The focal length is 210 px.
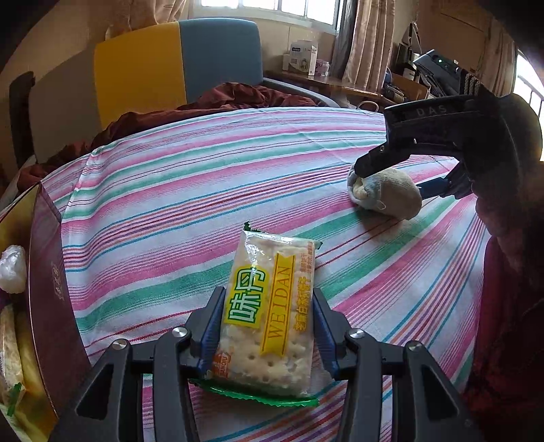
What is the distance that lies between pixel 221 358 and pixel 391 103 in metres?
1.841

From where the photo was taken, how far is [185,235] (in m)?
0.153

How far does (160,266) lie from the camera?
0.132 m

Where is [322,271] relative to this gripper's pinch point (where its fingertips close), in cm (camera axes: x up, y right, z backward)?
(1.1, 3.9, -1.2)

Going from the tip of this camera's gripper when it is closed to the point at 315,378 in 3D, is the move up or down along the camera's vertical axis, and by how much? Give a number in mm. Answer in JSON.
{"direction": "down", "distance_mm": 42}

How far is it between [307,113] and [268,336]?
0.452 metres

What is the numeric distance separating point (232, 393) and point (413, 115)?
18.8 centimetres

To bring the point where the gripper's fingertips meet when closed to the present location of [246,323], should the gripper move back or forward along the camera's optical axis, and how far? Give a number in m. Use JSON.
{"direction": "back", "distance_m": 0.037}

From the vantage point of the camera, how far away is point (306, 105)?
21.95 inches

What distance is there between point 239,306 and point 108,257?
0.388 feet

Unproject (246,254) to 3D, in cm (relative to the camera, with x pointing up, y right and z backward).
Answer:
(-1.0, -1.2, -11.7)

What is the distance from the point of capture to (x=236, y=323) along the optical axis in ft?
0.307

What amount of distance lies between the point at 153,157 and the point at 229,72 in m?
0.761

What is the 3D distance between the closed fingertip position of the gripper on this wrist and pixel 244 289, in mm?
30

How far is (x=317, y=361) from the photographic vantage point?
0.326ft

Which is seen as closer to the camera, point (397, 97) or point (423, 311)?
point (423, 311)

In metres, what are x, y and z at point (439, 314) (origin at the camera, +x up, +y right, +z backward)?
(-0.062, 0.139, -0.118)

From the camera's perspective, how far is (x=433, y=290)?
13.2 cm

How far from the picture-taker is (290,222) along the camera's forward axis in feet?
0.563

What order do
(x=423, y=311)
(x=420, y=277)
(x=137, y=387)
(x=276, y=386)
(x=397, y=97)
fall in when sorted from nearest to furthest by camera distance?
(x=137, y=387) < (x=276, y=386) < (x=423, y=311) < (x=420, y=277) < (x=397, y=97)

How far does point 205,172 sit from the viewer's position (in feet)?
0.694

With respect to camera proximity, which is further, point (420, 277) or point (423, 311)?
point (420, 277)

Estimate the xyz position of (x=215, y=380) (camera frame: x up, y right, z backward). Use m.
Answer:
(-0.066, -0.024, -0.079)

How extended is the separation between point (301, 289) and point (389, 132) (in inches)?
4.52

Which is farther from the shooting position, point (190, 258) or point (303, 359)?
point (190, 258)

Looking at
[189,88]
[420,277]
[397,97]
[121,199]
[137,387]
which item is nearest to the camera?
[137,387]

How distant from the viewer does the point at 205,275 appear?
0.433 feet
